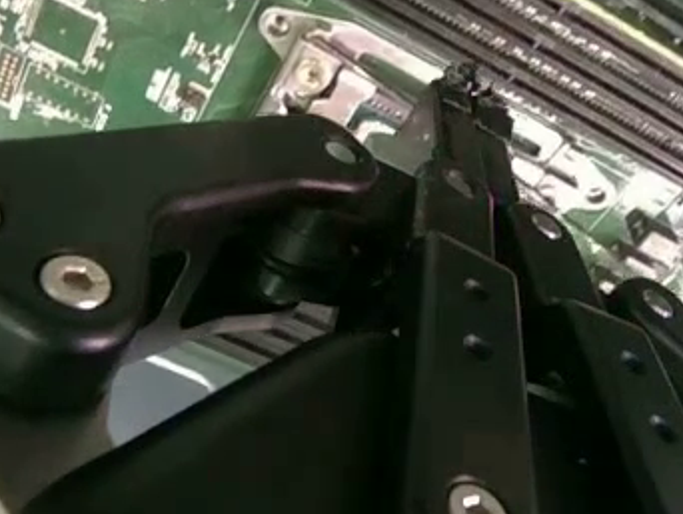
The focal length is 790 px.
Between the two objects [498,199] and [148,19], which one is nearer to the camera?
[498,199]

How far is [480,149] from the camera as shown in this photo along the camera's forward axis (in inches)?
5.45

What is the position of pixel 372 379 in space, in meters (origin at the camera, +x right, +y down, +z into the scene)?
(0.003, 0.013, 0.085)

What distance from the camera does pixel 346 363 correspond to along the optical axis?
8.5 cm

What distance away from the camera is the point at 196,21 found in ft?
0.618

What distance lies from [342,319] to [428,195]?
0.021 meters

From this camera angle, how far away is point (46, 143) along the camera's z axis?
0.087 meters

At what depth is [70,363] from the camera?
0.070 m

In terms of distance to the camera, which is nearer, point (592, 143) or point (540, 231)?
point (540, 231)

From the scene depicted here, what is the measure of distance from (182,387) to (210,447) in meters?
0.192

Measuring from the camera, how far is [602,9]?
0.142 metres

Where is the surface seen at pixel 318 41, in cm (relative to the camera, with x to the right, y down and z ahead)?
(-0.5, -5.1, 18.4)

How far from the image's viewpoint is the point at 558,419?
9.0 cm

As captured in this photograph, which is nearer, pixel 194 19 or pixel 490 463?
pixel 490 463

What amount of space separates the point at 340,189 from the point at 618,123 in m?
0.112

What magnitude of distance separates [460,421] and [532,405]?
0.021 m

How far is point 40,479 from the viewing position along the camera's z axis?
0.069m

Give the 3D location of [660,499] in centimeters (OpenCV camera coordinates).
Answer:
(3.0, 2.2, 7.4)

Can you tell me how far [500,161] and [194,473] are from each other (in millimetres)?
88

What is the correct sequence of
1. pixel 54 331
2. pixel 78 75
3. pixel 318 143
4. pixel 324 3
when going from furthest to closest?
pixel 78 75
pixel 324 3
pixel 318 143
pixel 54 331

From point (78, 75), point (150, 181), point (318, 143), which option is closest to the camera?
point (150, 181)

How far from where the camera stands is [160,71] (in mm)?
199

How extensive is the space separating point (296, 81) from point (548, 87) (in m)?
0.061
